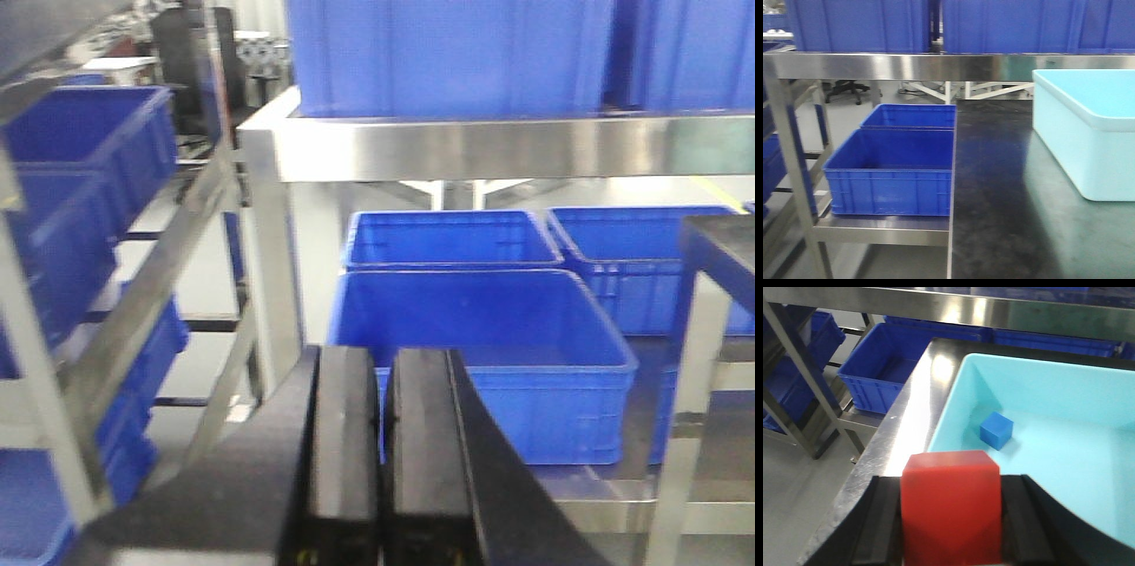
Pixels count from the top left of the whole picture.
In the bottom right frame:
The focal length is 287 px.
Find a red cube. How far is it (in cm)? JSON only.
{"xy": [952, 514], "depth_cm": 9.7}
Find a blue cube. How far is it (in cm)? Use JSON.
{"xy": [996, 430], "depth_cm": 39.1}
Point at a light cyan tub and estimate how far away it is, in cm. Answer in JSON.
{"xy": [955, 396], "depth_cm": 37.1}
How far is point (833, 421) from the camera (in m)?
1.030
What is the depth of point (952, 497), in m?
0.096
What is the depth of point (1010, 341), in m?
1.068
